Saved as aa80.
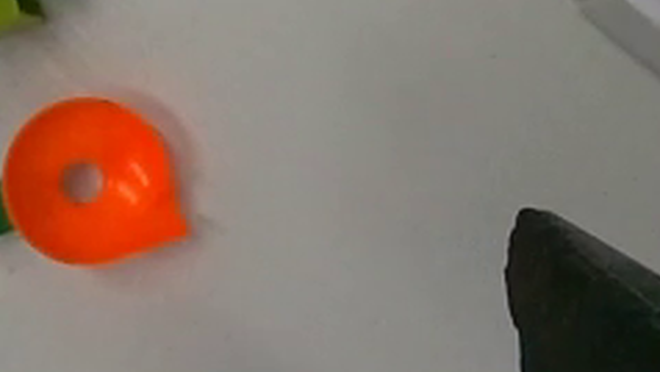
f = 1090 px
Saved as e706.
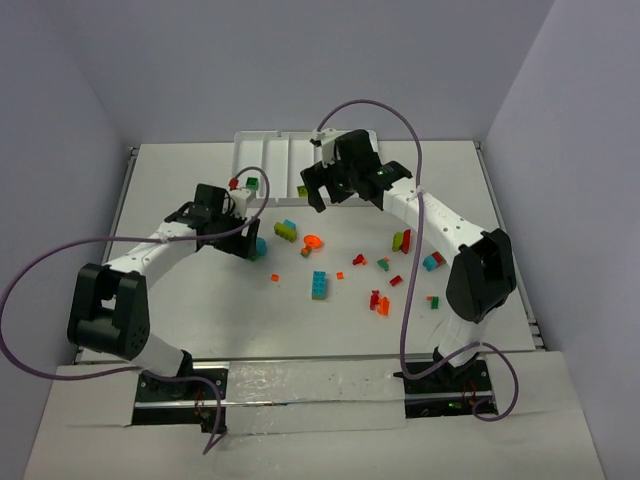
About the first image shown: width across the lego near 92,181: 2.0 in.
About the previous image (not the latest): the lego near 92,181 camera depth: 12.6 in.
